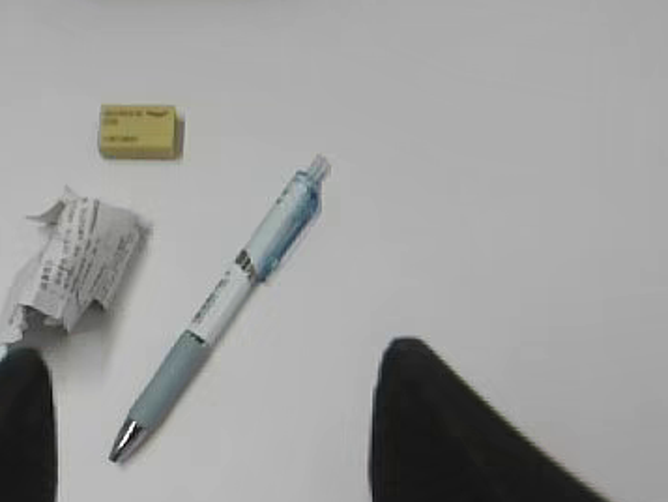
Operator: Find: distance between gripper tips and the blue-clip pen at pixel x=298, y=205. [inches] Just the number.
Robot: 9.7
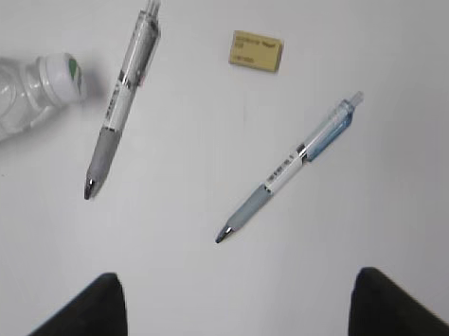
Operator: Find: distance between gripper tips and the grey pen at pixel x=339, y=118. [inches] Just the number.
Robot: 8.9
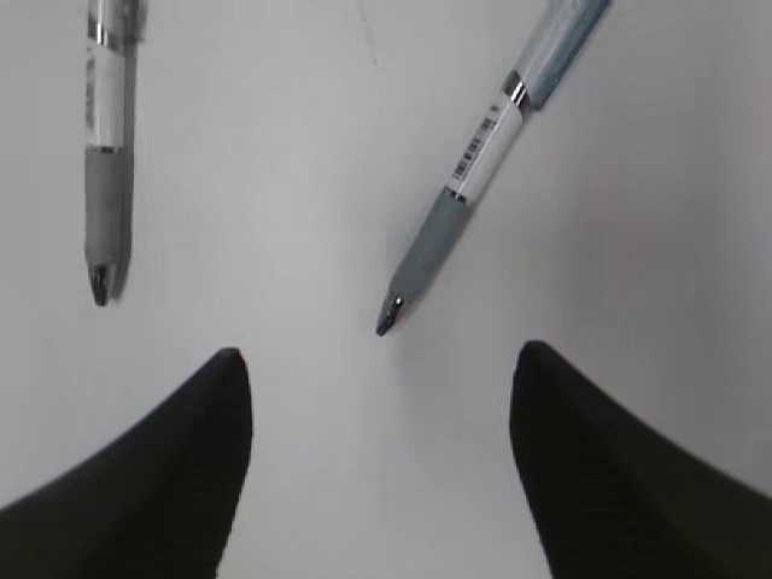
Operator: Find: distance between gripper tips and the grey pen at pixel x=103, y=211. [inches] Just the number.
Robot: 5.1
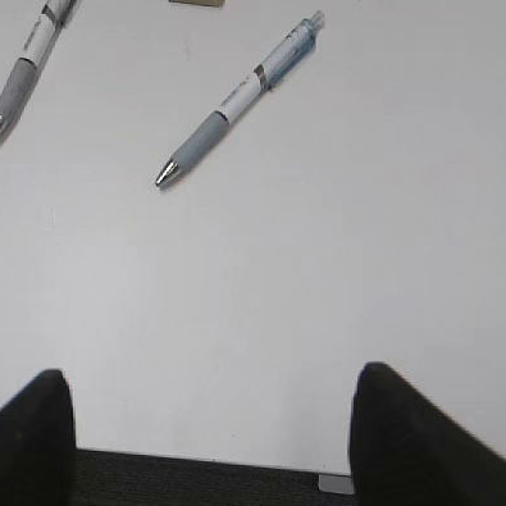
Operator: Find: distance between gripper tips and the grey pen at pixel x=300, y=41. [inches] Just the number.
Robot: 11.7
